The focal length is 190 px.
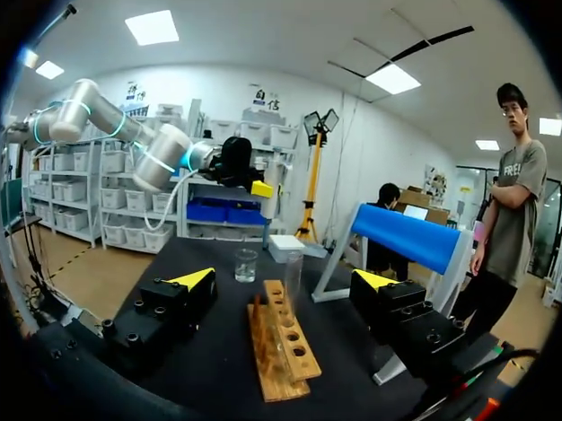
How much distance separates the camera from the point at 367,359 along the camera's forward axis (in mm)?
247

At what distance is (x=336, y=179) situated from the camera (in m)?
2.755

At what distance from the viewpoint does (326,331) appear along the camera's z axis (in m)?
0.338

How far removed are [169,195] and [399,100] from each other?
3.581 m

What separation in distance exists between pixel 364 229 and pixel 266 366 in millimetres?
333

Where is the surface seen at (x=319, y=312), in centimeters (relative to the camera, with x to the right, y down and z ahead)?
(9.1, 24.8, 40.5)

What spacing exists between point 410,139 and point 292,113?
8.545 ft

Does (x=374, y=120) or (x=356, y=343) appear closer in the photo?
(x=356, y=343)

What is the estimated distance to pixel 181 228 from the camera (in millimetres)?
1844

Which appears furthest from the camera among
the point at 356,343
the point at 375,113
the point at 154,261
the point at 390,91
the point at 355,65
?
the point at 375,113

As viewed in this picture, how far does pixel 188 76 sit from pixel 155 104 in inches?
23.41

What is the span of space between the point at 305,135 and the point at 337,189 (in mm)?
953

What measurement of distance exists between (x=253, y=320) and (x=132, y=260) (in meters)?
2.106

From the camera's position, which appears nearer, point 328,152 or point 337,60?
point 337,60

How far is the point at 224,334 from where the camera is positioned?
11.87 inches

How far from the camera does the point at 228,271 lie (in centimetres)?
55.5

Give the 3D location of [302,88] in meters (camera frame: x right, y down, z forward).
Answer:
(0.315, -1.790, 2.358)

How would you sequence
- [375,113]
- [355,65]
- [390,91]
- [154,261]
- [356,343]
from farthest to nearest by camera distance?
[375,113] → [390,91] → [355,65] → [154,261] → [356,343]

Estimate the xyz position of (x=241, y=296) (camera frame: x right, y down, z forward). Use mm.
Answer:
(-100, 219, 440)

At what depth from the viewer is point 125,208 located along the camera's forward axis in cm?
168.4

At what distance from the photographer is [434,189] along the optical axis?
345.0 centimetres

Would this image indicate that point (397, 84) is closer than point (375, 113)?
Yes

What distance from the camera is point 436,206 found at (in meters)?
3.575
